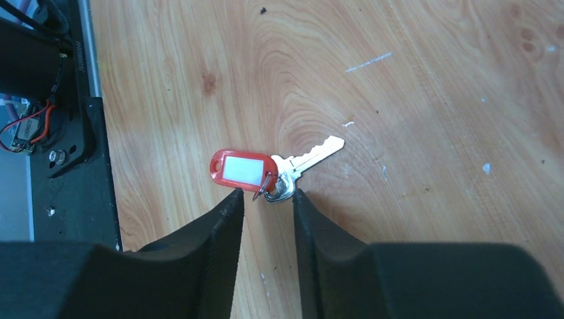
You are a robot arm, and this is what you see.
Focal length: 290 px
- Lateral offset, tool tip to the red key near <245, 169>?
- It comes to 0.5 inches left.
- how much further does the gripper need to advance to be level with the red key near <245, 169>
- 0.8 inches ahead.
